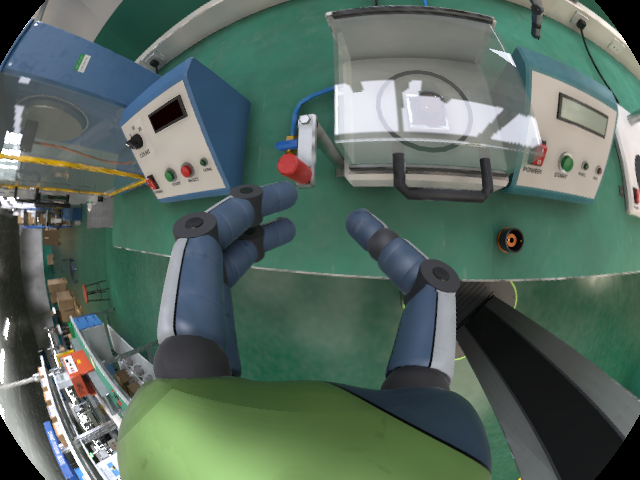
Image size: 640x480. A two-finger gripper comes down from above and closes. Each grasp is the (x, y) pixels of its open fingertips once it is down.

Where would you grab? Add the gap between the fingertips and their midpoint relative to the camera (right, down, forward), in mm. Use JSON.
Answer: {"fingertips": [[499, 256], [501, 222]], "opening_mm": 49, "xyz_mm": [254, -1, 236]}

